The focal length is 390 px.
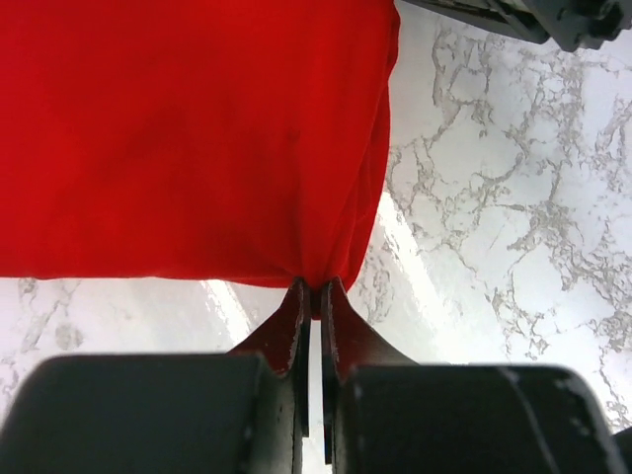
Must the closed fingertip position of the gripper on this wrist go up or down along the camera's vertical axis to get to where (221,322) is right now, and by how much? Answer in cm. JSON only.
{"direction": "down", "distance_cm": 2.1}

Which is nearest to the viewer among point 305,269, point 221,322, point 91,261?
point 305,269

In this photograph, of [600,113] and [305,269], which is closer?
[305,269]

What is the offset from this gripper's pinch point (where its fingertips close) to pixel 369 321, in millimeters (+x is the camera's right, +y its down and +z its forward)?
(25, 21, 37)

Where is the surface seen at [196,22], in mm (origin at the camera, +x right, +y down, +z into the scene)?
(-51, -88, 156)

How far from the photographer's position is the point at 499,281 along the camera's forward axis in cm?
18.6

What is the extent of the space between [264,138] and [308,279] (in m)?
0.063

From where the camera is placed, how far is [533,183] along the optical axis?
0.182 m

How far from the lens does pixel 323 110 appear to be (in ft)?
0.494

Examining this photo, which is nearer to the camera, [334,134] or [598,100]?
[334,134]

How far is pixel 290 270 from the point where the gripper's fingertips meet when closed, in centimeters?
1.4

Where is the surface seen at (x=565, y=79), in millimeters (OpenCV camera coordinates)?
(114, -74, 178)

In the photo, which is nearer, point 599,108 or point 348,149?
point 348,149

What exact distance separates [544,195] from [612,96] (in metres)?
0.055

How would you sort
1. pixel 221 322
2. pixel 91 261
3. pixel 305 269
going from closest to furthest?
pixel 305 269, pixel 91 261, pixel 221 322

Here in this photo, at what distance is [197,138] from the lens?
0.539 feet

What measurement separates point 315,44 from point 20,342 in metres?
0.191

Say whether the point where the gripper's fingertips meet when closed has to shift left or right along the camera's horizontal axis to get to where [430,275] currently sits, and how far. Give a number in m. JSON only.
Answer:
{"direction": "right", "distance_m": 0.053}

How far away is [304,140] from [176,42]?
0.068 m

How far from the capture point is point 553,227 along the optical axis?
184mm

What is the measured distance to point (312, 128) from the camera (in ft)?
0.498

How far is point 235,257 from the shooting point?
0.163 metres

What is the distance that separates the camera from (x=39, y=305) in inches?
7.11

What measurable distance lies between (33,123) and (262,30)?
0.101 meters

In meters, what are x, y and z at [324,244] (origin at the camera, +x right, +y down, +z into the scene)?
(0.001, 0.002, 0.138)

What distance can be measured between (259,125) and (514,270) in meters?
0.137

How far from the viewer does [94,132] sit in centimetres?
15.9
